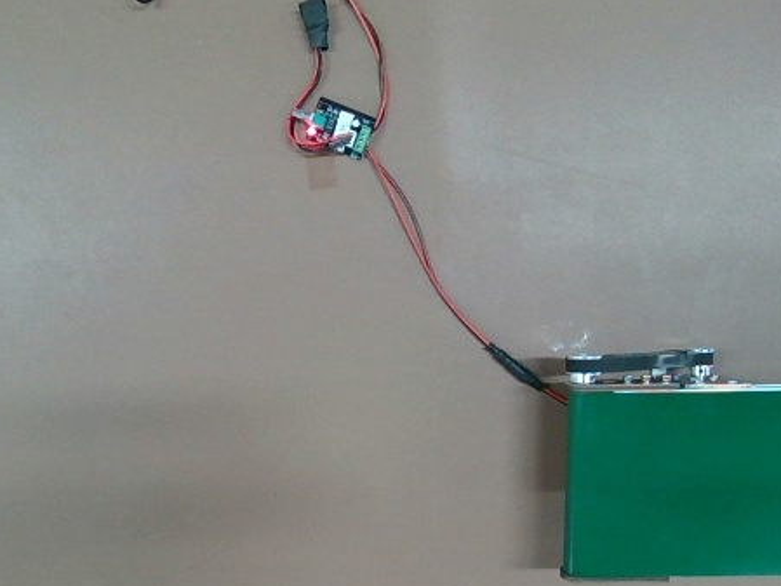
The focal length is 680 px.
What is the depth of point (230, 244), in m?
0.568
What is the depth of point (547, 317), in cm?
56.7
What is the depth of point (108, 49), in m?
0.545
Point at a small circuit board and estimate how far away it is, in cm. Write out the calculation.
Pixel: (333, 122)
Opposite edges: (310, 116), (368, 140)
Span in the image = sqrt((368 - 310)^2 + (140 - 116)^2) = 63 px
Physical span ≈ 5.0 cm
Depth = focal length * physical span / span in the image = 680 * 5.0 / 63 = 54.0 cm
